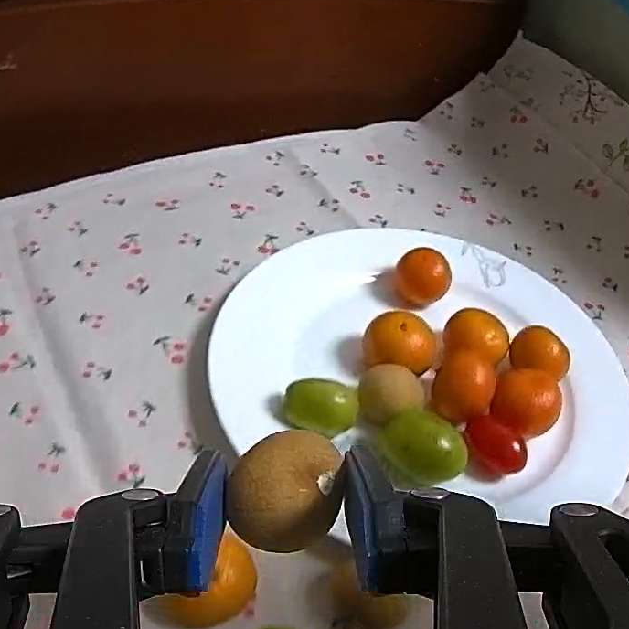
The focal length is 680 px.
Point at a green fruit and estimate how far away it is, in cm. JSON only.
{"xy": [323, 405], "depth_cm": 27.6}
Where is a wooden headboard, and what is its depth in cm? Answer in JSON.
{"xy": [246, 5], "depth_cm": 41.6}
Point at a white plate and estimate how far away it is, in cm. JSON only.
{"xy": [292, 323], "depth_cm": 33.0}
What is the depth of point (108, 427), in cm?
28.1
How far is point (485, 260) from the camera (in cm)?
37.6
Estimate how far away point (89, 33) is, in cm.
39.2
